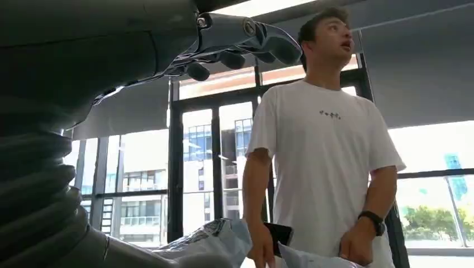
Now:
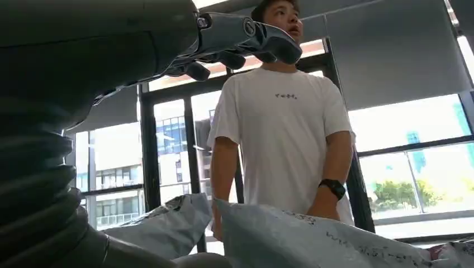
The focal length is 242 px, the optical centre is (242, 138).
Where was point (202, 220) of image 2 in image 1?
[242, 250]
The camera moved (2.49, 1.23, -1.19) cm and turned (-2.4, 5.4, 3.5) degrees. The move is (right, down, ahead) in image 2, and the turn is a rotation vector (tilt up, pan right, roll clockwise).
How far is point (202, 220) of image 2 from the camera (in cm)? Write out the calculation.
Same point in image 1: (242, 250)
Lens distortion: small
Corrected for the turn = (242, 250) rotated by (2.4, -5.4, -3.5) degrees = (226, 239)
Shift in x = 226 - 202 = 24 px
Pixels from centre = 226 - 242 = -16 px
Depth = (focal length * move right - pixels from centre * move ahead) / shift = (242 * 2.49 - (-16) * (-1.19)) / 24 = (602.58 - 19.04) / 24 = 583.54 / 24 = 24.3 cm
